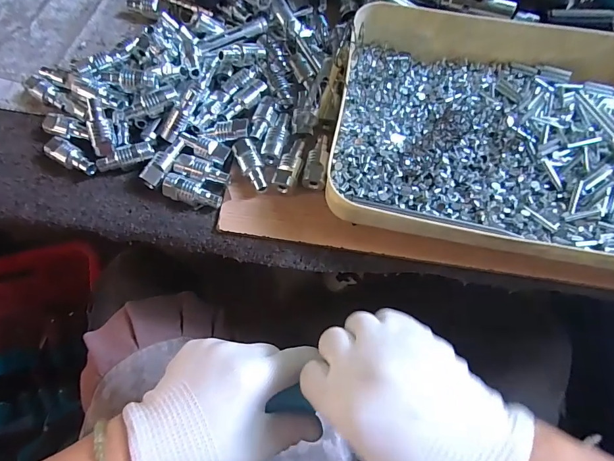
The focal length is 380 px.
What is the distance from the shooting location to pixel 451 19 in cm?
38.2

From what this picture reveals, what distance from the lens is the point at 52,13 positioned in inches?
16.32

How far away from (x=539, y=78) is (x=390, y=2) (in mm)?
168

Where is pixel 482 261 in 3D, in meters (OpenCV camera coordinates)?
(0.145, 0.026, 0.333)

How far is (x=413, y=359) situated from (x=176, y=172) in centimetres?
24.3

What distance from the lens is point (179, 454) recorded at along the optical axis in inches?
8.32

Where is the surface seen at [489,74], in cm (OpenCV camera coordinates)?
(18.2, -15.8, 40.5)

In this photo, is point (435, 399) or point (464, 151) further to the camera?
point (464, 151)

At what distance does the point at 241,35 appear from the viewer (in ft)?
1.272

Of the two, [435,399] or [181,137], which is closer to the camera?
[435,399]

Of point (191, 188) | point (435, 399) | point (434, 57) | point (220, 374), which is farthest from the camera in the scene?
point (434, 57)

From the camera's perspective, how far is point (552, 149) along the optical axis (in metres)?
0.343

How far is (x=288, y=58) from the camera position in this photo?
0.386m

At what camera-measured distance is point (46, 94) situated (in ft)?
1.152

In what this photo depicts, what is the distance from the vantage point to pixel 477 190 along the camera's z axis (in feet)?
1.042

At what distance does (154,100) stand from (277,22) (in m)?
0.157

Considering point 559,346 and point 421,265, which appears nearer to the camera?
point 421,265

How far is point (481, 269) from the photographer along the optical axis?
0.329 meters

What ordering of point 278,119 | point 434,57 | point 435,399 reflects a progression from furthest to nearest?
1. point 434,57
2. point 278,119
3. point 435,399

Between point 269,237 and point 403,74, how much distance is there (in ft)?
0.716

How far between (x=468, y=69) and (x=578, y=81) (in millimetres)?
111

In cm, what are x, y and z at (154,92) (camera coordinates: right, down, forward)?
(-14.1, -12.7, 33.6)

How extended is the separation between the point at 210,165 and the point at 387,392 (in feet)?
0.777
